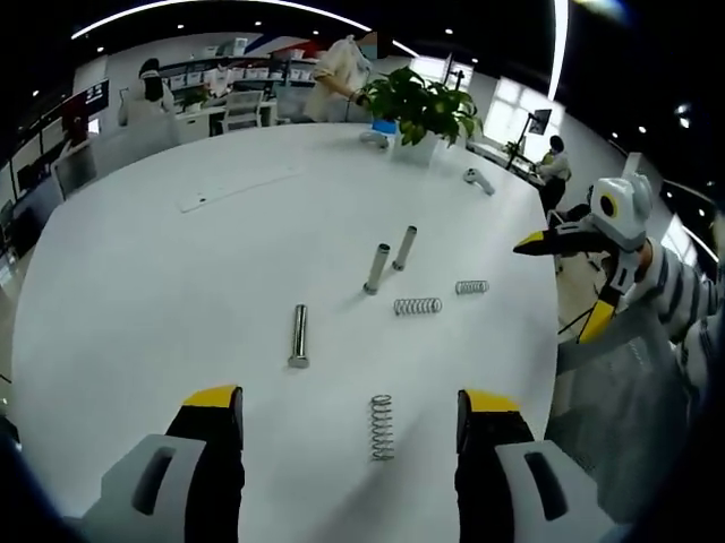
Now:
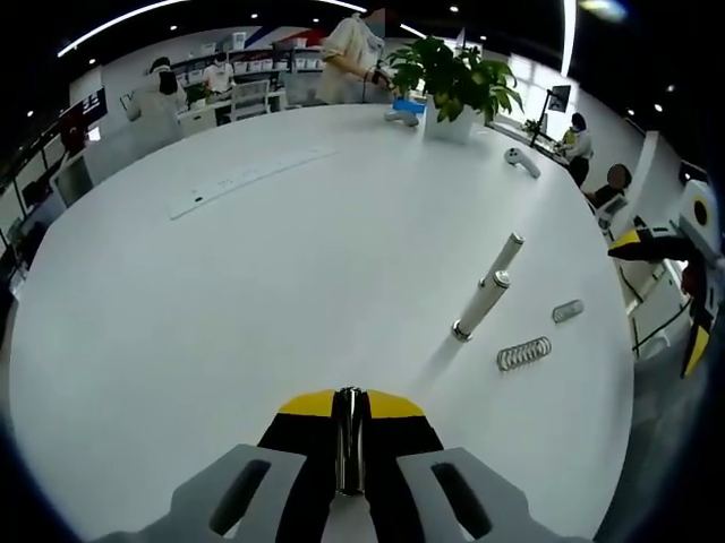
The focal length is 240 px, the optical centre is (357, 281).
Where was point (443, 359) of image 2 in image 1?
[354, 301]
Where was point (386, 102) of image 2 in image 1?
[367, 122]
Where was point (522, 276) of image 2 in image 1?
[435, 260]
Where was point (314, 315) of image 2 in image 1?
[277, 271]
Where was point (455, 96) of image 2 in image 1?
[420, 123]
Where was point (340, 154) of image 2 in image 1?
[312, 171]
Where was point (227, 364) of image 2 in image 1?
[221, 295]
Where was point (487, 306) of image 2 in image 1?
[378, 264]
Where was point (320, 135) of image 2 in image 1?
[300, 153]
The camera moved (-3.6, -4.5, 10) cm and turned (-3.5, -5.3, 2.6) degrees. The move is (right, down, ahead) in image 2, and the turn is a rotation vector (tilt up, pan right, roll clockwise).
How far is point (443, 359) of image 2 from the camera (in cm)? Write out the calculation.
Match in image 1: (354, 301)
Lens distortion: too large to triangulate
Depth ≈ 14.3 cm
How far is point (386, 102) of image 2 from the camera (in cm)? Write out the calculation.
Match in image 1: (367, 122)
Lens distortion: too large to triangulate
Depth ≈ 110.5 cm
